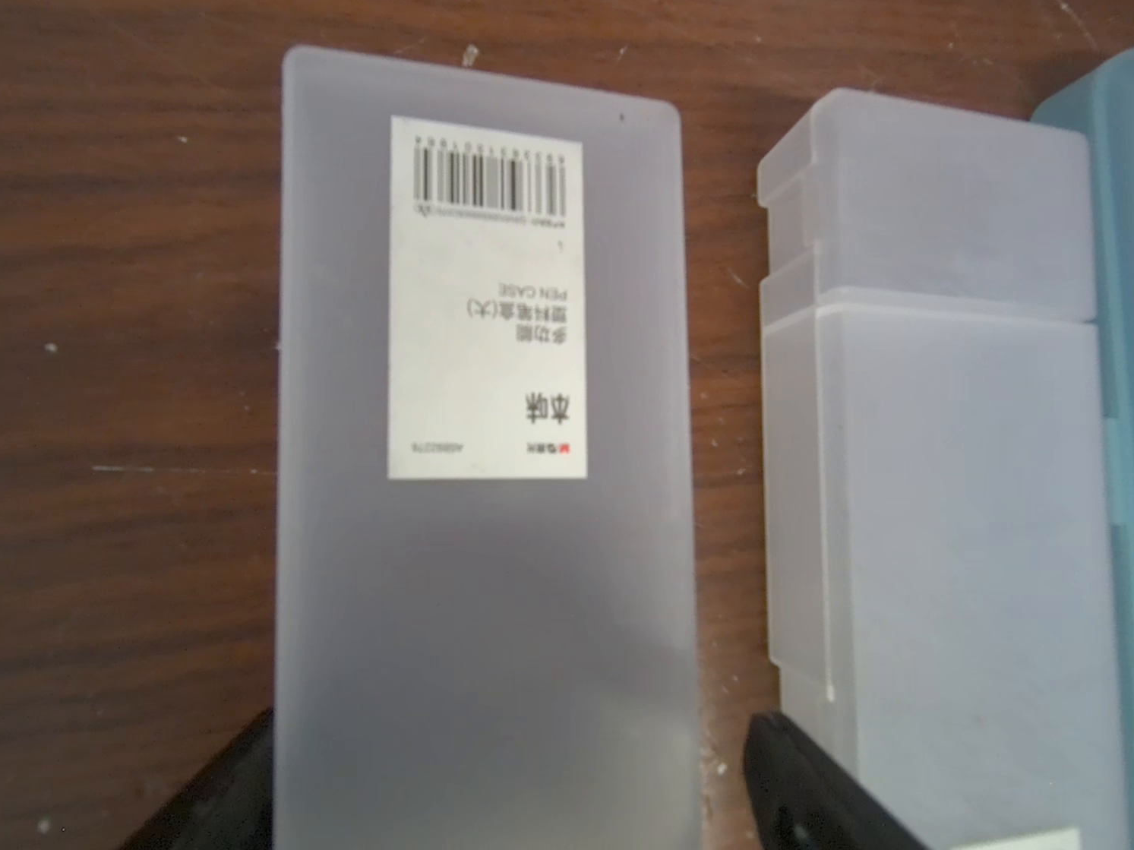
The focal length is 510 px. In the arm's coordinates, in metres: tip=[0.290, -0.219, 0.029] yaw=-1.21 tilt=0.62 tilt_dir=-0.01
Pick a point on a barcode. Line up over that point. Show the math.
Barcode: at (484, 177)
Spot straight below the gripper: (513, 688)
Error right in the image ≈ -0.012 m
Error up in the image ≈ 0.087 m
Image right, in the arm's axes = (cos(yaw), sin(yaw)) = (cos(-1.21), sin(-1.21)) = (0.353, -0.936)
Image up, in the arm's axes = (-sin(yaw), cos(yaw)) = (0.936, 0.353)
Move = error right * image right + error up * image up = -0.012 * (0.353, -0.936) + 0.087 * (0.936, 0.353) = (0.077, 0.042) m
Target = tip + move = (0.290, -0.219) + (0.077, 0.042) = (0.367, -0.177) m
Length of the move = sqrt(0.077^2 + 0.042^2) = 0.088 m
Lined up before the move (within 0.02 m)? 0.088 >= 0.02, so no
